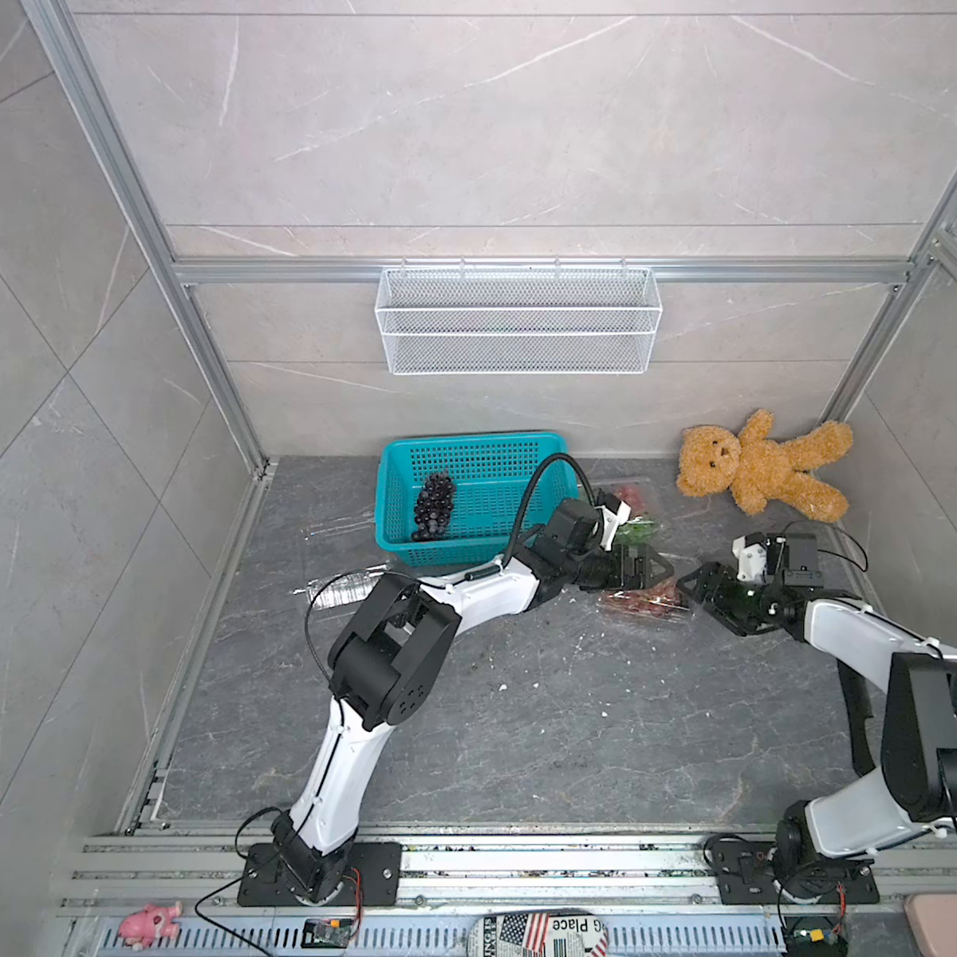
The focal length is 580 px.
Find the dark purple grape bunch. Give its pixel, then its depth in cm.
(432, 507), 110.7 cm
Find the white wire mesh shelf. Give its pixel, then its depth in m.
(429, 328), 0.900 m
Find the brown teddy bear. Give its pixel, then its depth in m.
(751, 462), 1.127 m
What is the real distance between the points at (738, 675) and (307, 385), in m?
0.928
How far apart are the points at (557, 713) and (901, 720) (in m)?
0.498
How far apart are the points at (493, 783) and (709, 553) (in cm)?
55.8
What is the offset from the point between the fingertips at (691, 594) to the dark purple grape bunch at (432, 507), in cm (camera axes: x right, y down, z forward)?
-44.2, -14.2, 16.0
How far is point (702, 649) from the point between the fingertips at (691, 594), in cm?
9.7
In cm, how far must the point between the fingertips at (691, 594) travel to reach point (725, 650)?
11.3
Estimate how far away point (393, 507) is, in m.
1.070
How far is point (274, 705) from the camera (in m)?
0.901
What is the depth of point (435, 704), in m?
0.900
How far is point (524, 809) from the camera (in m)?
0.807
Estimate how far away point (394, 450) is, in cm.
111.2
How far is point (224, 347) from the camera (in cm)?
106.3
